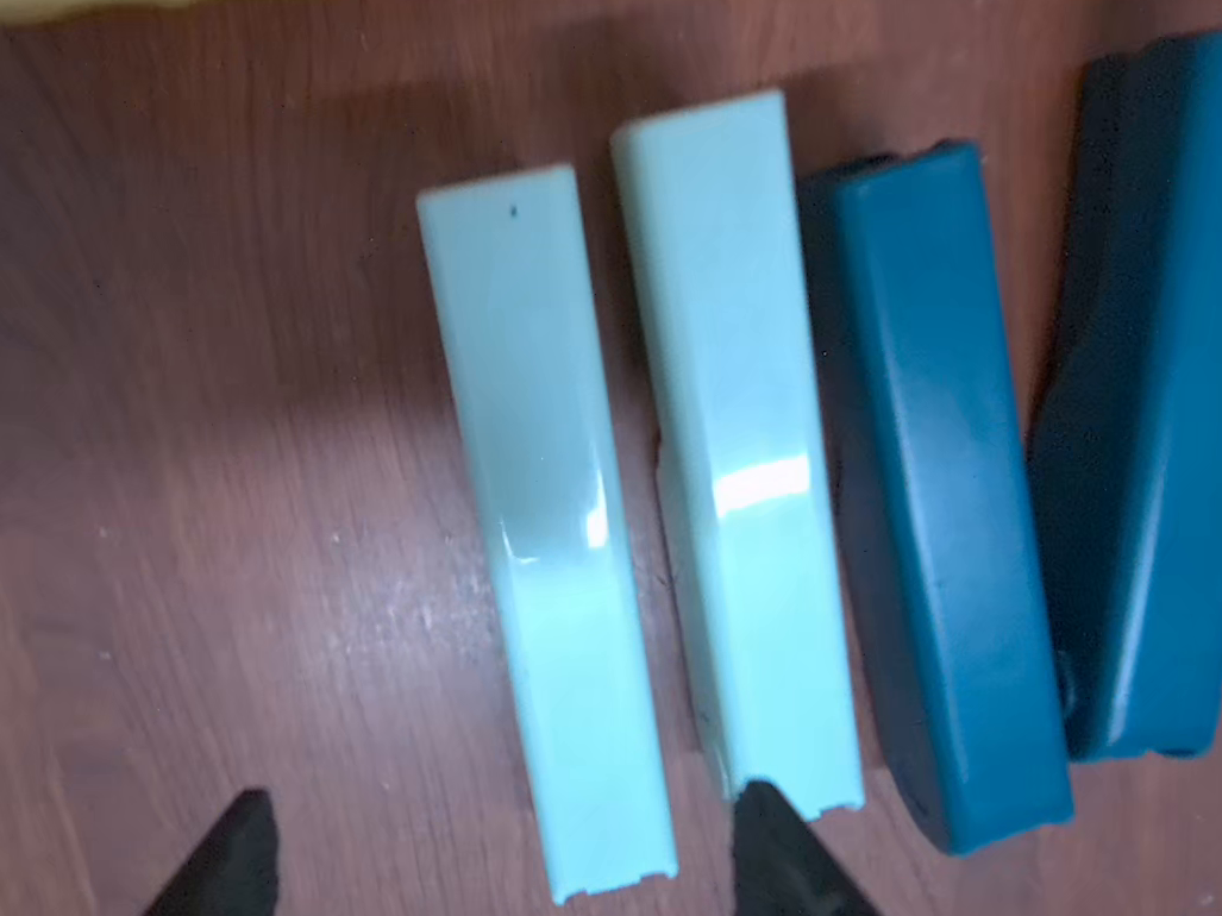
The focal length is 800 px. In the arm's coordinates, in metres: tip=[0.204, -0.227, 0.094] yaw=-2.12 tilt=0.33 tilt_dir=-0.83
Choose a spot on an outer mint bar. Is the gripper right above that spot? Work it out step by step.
Outer mint bar: pixel (544, 525)
Where the gripper would land: (492, 594)
Offset right in the picture ≈ 0.010 m
Offset up in the picture ≈ 0.013 m
Picture right, in the arm's axes = (cos(yaw), sin(yaw)) = (cos(-2.12), sin(-2.12)) = (-0.522, -0.853)
Picture up, in the arm's axes = (-sin(yaw), cos(yaw)) = (0.853, -0.522)
Move = offset right × picture right + offset up × picture up = 0.010 × (-0.522, -0.853) + 0.013 × (0.853, -0.522) = (0.006, -0.015) m
Target = tip + move = (0.204, -0.227) + (0.006, -0.015) = (0.210, -0.242) m
Length of the move = √(0.006² + (-0.015)²) = 0.016 m
Lined up (within 0.02 m)? 0.016 < 0.02, so yes
